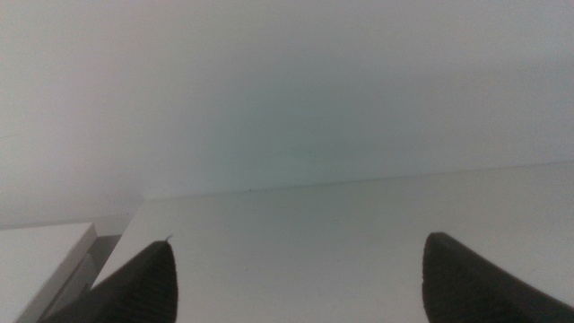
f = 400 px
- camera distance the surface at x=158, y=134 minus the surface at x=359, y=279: 183 millimetres
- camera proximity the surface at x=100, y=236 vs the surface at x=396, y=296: the surface at x=396, y=296
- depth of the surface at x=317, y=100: 614 millimetres
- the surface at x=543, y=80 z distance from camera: 619 millimetres
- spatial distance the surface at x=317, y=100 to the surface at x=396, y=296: 315 millimetres
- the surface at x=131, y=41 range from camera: 567 millimetres
